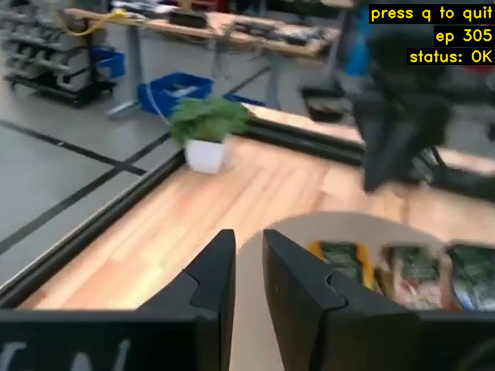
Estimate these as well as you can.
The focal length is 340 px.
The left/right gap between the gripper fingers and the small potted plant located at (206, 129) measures 3.2 cm to the left.
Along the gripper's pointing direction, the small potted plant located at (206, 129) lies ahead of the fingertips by 44.2 cm.
